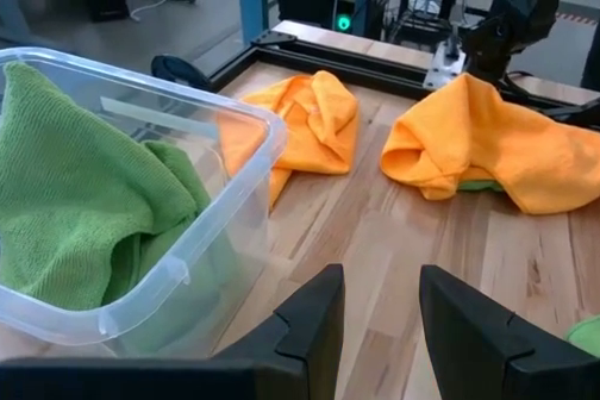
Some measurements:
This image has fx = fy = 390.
In the left-right direction, how far is the green towel near (x=75, y=204) from the fingers in mm? Just the number. Use signs: + is right.
-205

